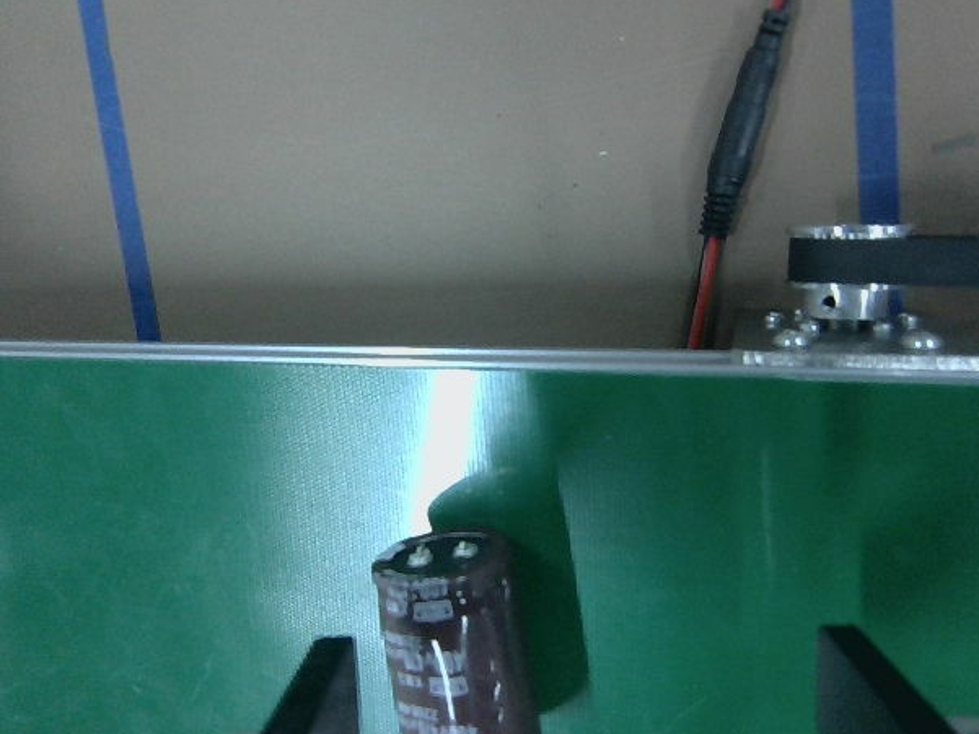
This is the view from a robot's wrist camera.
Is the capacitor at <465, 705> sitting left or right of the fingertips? Left, judging by the image.
